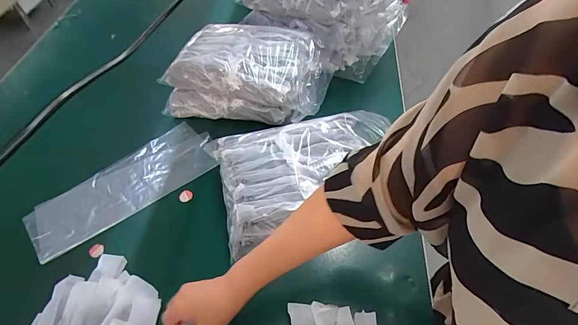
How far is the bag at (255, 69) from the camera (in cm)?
72.8
